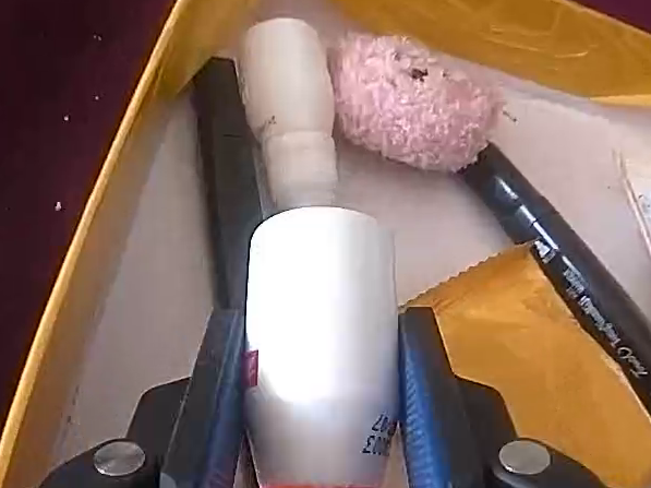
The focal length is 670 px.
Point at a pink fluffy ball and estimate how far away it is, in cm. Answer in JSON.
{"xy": [416, 103], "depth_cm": 18.1}
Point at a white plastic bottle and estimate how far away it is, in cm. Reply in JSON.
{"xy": [285, 103], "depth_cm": 17.8}
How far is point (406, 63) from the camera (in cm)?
18.5
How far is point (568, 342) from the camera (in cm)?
14.4
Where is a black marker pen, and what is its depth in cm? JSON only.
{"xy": [595, 299], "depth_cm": 16.6}
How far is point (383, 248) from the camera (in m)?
0.118
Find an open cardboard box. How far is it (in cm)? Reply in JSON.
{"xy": [137, 103], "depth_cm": 14.3}
